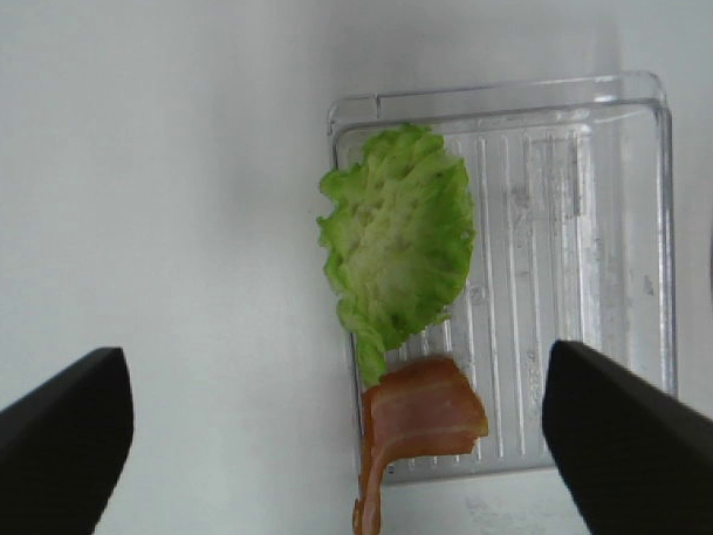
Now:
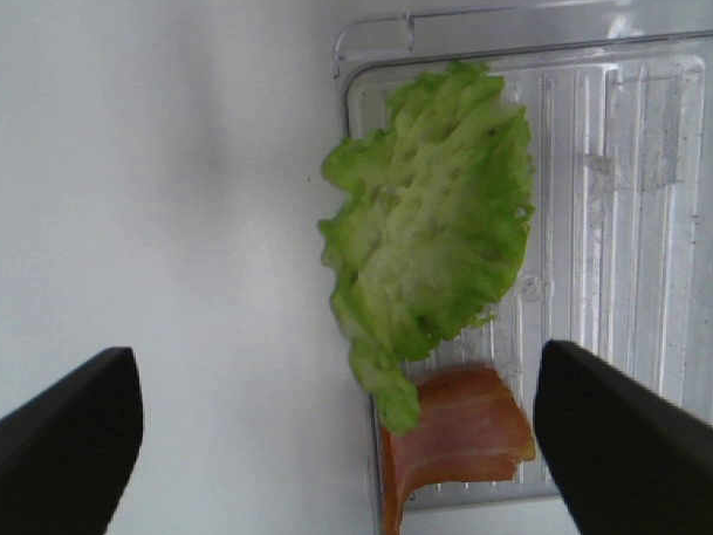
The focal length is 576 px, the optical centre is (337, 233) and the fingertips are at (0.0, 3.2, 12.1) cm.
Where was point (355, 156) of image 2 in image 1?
[340, 180]
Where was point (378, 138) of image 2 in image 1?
[356, 169]
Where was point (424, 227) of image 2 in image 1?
[393, 242]
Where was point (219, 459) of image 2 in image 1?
[233, 437]
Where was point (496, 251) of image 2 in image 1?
[449, 264]
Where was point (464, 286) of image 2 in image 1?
[426, 290]
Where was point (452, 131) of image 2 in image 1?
[409, 172]
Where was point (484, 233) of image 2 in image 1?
[439, 250]
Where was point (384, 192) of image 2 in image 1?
[361, 210]
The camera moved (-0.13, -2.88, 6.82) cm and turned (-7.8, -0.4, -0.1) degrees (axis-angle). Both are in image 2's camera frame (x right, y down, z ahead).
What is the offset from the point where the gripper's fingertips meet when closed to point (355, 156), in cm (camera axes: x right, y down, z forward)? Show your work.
Match in image 1: (340, 180)
Lens distortion: small
With the camera's turn undone = (340, 180) rotated by (7.8, 0.4, 0.1) degrees = (344, 99)
Parallax in y = 99 − 156 = -57 px
Pixels from centre = 99 − 233 = -134 px
Depth = (focal length × move down − pixels from centre × move ahead) / parallax = (576 × (-2.88) − (-134) × 6.82) / (-57) = (-1658.88 − (-913.88)) / (-57) = -745 / (-57) = 13.1 cm
Right of the camera = (x − centre x) × depth / focal length = (355 − 337) × 13.1 / 576 = 0.4 cm
Down from the camera = (y − centre y) × depth / focal length = (156 − 233) × 13.1 / 576 = -1.8 cm
Offset = (right, down, depth) − fingertips = (0.4, -1.8, 13.1) − (0.0, 3.2, 12.1) = (0.4, -5.0, 1.0) cm
Is that point where the fingertips would close? no
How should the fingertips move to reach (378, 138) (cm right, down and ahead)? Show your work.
Match in image 1: (356, 169)
Lens distortion: small
With the camera's turn undone = (356, 169) rotated by (7.8, 0.4, 0.1) degrees = (361, 88)
Parallax in y = 88 − 138 = -50 px
Pixels from centre = 88 − 233 = -145 px
Depth = (focal length × move down − pixels from centre × move ahead) / parallax = (576 × (-2.88) − (-145) × 6.82) / (-50) = (-1658.88 − (-988.9)) / (-50) = -669.98 / (-50) = 13.4 cm
Right of the camera = (x − centre x) × depth / focal length = (378 − 337) × 13.4 / 576 = 1.0 cm
Down from the camera = (y − centre y) × depth / focal length = (138 − 233) × 13.4 / 576 = -2.2 cm
Offset = (right, down, depth) − fingertips = (1.0, -2.2, 13.4) − (0.0, 3.2, 12.1) = (1.0, -5.4, 1.3) cm
Is that point where the fingertips would close? no
